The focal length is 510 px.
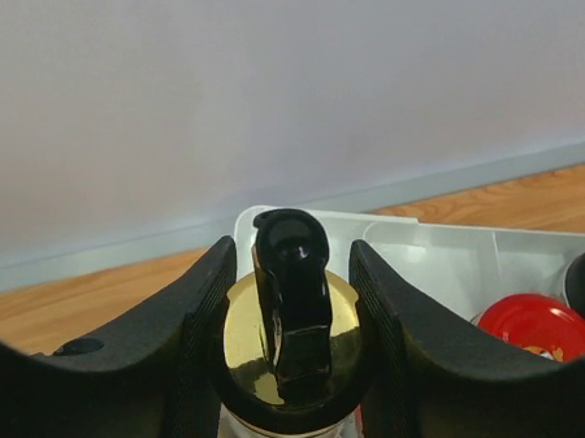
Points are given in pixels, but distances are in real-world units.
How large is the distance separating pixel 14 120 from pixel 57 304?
0.159 metres

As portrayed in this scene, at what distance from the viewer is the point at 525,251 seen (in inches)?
16.28

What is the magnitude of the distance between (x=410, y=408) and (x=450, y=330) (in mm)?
15

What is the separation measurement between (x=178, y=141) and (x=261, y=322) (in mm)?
236

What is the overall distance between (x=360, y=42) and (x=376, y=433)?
23.4cm

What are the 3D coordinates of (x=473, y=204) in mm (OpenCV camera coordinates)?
(158, -13, 441)

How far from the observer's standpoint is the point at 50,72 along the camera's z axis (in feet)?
0.810

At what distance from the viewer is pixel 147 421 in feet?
0.219

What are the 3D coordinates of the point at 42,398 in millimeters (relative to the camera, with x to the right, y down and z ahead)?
(-22, 16, 46)

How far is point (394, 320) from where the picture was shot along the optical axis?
92mm

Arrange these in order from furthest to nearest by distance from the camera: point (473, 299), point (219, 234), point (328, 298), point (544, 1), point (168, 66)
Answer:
point (219, 234), point (473, 299), point (544, 1), point (168, 66), point (328, 298)

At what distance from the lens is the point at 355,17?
27.1cm

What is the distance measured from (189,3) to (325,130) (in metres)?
0.150

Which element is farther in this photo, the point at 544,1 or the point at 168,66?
the point at 544,1

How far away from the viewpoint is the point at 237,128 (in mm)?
328

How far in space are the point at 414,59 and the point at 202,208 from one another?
0.653ft

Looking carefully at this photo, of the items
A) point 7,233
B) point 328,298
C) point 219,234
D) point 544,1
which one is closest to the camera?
point 328,298

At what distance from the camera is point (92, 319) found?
14.68 inches

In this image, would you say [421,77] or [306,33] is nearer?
[306,33]

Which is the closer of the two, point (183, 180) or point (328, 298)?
point (328, 298)

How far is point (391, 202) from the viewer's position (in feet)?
1.480

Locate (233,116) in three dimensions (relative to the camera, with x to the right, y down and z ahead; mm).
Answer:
(-37, -65, 318)

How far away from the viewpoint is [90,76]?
25.7 cm
